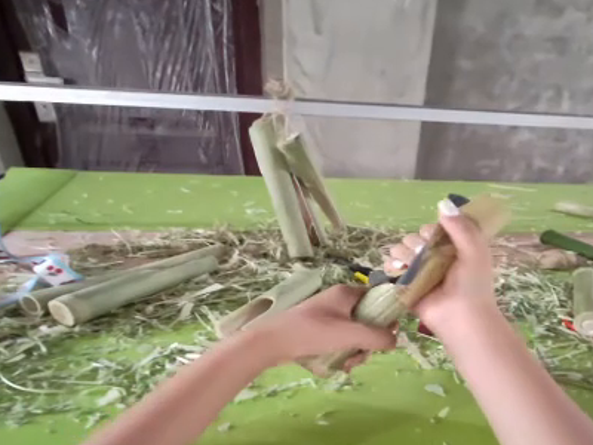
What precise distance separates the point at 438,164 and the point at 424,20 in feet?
2.99

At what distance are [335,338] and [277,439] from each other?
9.9 cm

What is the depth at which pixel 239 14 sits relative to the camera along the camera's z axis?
2032mm

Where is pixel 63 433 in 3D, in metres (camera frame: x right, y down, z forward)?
(-0.156, 0.191, 0.324)

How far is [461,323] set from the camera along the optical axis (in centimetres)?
30.5

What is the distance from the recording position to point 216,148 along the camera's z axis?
2.31 m

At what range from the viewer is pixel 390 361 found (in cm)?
40.2

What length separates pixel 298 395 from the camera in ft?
1.16

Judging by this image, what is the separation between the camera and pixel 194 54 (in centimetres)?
212.8

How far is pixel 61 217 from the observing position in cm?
92.8

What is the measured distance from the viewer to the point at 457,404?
12.74 inches

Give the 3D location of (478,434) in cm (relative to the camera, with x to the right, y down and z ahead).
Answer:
(12.7, 19.7, 29.1)

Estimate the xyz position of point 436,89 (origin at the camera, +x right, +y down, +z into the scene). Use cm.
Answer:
(67.4, -83.2, 231.6)

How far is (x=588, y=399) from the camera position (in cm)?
32.6
